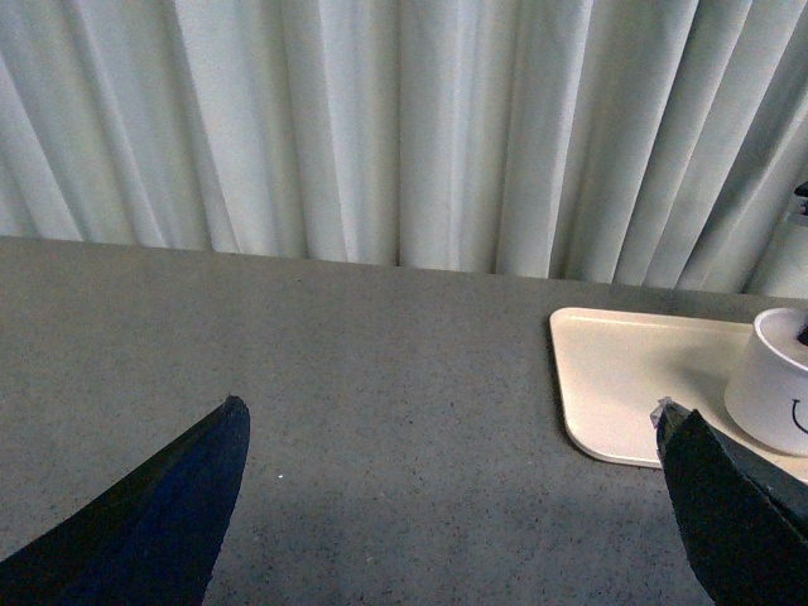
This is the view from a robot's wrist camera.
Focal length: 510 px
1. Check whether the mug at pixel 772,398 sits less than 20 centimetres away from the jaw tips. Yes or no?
no
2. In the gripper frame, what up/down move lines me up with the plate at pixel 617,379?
23.6 centimetres down
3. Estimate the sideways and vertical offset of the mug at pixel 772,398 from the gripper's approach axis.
27.1 centimetres right, then 17.8 centimetres down
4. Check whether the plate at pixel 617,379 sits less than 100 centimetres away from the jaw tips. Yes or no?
yes
